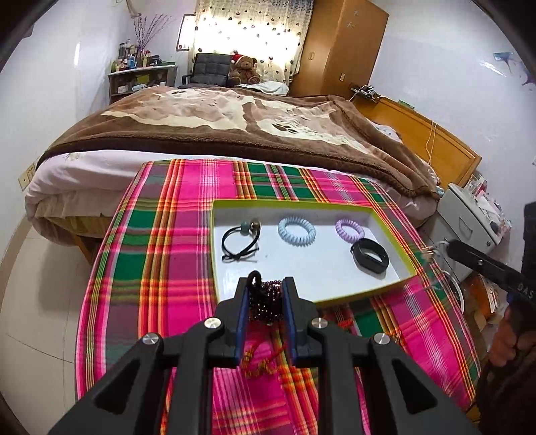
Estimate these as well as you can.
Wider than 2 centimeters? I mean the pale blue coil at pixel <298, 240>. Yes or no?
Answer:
Yes
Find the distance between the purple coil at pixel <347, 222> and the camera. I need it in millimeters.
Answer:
Around 332 millimeters.
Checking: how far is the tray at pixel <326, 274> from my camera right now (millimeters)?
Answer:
Maybe 251 millimeters.
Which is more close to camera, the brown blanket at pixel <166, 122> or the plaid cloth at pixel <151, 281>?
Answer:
The plaid cloth.
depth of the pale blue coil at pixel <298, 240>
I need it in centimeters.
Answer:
About 27.4 centimeters from the camera.
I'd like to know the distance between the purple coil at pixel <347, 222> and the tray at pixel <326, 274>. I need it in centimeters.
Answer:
Just about 12.3 centimeters.
